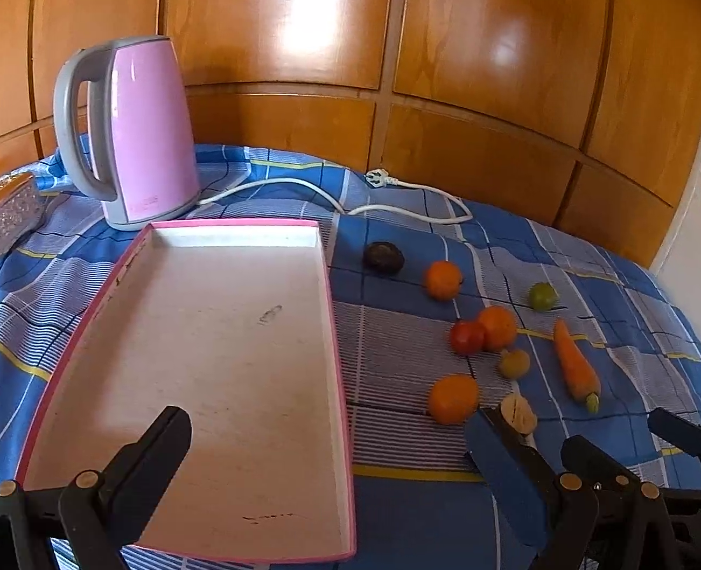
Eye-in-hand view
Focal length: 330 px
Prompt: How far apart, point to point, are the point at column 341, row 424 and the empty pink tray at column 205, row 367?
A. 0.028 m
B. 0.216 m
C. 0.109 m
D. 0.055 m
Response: C

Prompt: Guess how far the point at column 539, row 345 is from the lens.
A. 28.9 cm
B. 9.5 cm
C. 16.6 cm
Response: A

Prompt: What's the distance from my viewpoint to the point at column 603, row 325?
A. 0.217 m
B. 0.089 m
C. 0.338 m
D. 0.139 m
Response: C

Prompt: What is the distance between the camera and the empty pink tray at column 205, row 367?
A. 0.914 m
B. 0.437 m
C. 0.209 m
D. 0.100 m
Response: C

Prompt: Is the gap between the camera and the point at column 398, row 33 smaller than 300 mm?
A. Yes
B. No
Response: B

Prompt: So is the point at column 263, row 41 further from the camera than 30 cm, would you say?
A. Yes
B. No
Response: A

